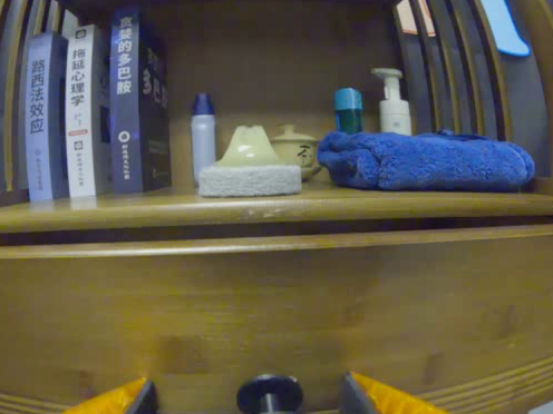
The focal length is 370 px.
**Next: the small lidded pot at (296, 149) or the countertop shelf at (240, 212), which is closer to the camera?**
The nearer one is the countertop shelf.

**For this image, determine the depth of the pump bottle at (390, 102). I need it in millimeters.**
Estimated at 478 mm.

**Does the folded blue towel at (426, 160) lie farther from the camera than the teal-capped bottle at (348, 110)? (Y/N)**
N

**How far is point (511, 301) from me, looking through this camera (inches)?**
I'd say 5.7 in.

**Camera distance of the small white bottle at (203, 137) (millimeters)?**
Approximately 446 mm.

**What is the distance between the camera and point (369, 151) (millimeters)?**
285 mm.

